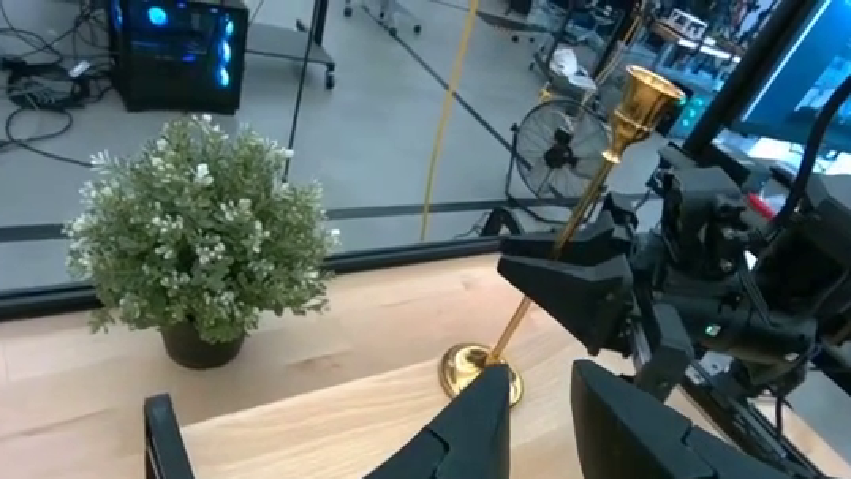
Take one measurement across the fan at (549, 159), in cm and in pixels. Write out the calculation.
Real size: about 53.7 cm
Edges: (530, 190), (583, 108)
Apparent size = sqrt((583 - 530)^2 + (190 - 108)^2) = 98 px
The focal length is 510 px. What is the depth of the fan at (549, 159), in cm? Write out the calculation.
Distance from the camera = focal length * real size / apparent size = 510 * 53.7 / 98 = 279.5 cm
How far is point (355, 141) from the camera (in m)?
2.67
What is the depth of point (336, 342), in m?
0.56
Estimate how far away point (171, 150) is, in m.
0.36
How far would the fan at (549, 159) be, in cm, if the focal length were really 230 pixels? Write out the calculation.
Distance from the camera = focal length * real size / apparent size = 230 * 53.7 / 98 = 126.0 cm
